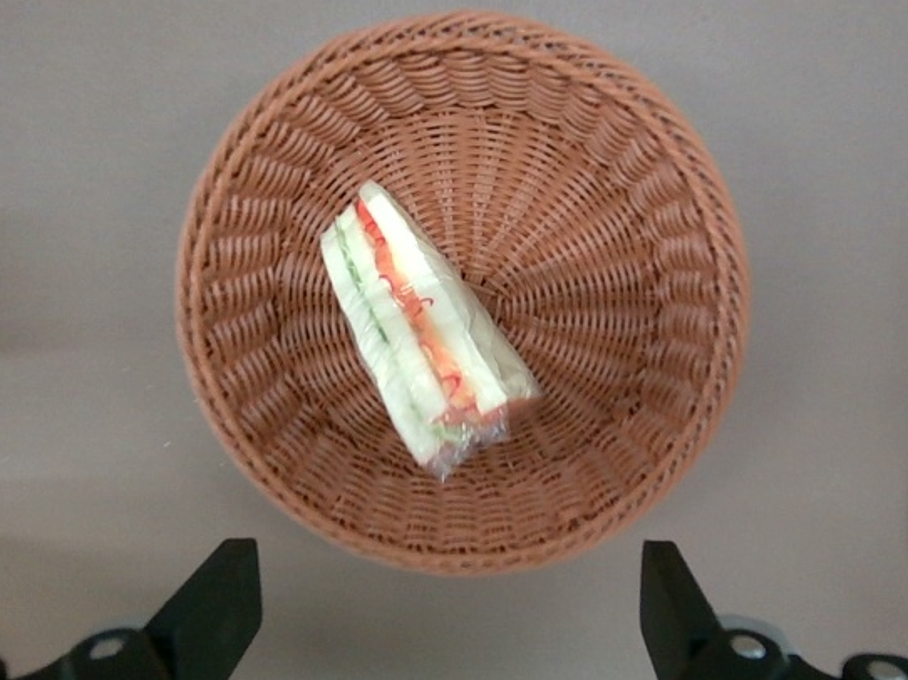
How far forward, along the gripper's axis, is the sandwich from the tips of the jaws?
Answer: 13.4 centimetres
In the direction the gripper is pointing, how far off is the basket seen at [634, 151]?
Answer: 18.5 centimetres
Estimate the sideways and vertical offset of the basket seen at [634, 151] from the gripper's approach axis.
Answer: right by 7.9 centimetres; up by 11.9 centimetres
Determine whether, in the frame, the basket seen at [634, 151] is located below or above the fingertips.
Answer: above
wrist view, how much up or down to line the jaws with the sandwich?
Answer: up by 3.8 centimetres
